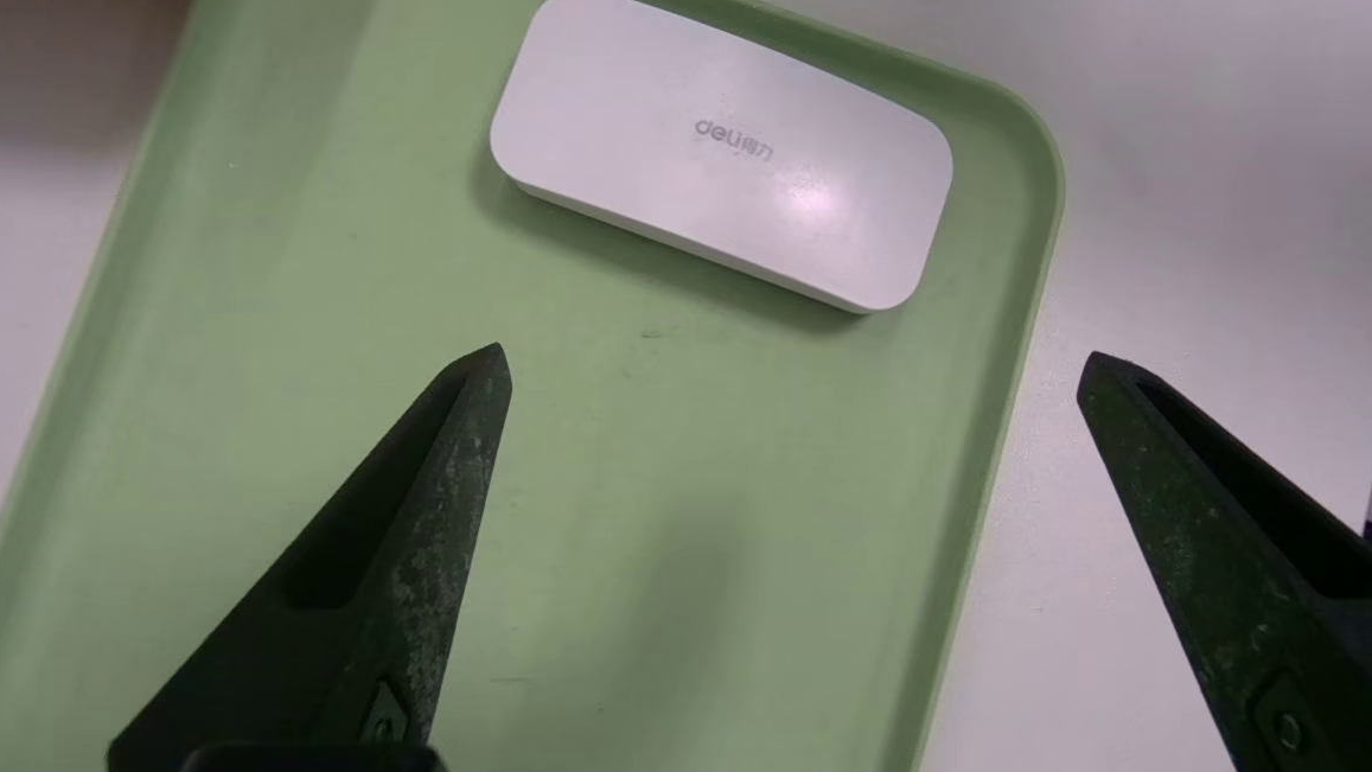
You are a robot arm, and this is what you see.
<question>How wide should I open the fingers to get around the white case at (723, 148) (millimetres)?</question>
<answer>64 mm</answer>
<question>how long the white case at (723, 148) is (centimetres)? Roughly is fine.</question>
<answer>13 cm</answer>
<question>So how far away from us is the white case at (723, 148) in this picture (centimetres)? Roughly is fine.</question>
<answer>21 cm</answer>
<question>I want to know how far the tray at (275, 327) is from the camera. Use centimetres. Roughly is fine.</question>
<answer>23 cm</answer>
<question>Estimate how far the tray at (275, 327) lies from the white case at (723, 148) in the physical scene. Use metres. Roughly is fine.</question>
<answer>0.15 m</answer>
